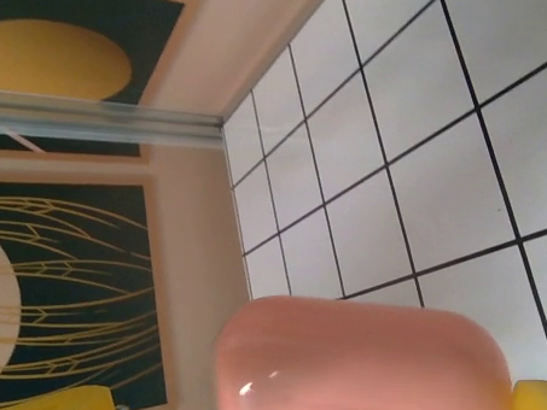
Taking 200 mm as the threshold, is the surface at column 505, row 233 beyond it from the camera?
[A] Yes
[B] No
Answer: A
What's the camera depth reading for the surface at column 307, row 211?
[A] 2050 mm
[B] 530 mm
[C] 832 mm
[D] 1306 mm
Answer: B
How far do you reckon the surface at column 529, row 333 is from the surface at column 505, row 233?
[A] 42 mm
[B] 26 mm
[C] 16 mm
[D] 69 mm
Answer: D
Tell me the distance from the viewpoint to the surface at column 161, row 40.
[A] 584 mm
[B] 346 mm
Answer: A
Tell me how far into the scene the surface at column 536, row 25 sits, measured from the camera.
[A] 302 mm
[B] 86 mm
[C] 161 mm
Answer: A
